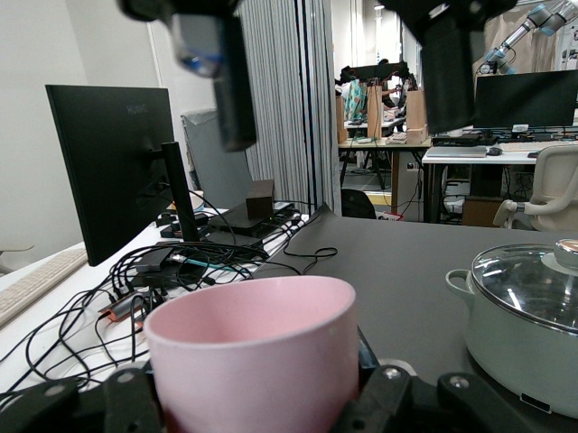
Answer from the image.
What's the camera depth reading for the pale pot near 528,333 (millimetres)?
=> approx. 419 millimeters
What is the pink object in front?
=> It is a pink cup.
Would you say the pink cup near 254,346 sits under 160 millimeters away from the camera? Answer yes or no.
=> yes
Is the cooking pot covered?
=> Yes, its lid is on.
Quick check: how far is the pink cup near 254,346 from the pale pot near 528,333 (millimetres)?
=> approx. 454 millimeters
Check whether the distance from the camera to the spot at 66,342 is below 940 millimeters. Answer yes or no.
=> yes
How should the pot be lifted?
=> By its side handles, keeping it level.
